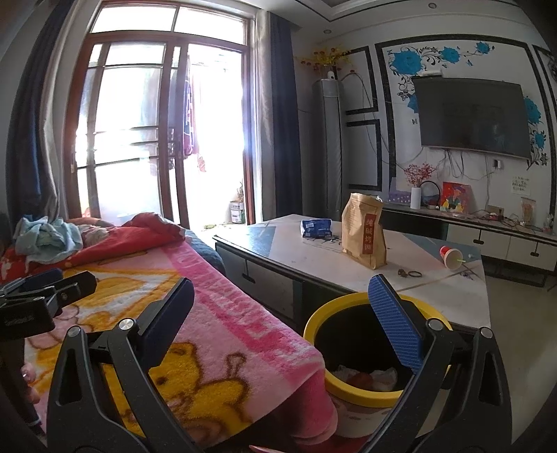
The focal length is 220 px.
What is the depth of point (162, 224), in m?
0.606
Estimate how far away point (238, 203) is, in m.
3.157
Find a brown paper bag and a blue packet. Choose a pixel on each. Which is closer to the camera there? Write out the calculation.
Brown paper bag: at (364, 230), depth ≈ 69.7 cm
Blue packet: at (316, 227), depth ≈ 109.6 cm
Comparison: 69.7 < 109.6
Answer: brown paper bag
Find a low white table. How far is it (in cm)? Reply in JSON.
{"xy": [453, 296], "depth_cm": 45.0}
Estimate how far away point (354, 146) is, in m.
2.300
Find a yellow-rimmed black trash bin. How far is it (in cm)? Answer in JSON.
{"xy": [315, 324], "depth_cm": 34.7}
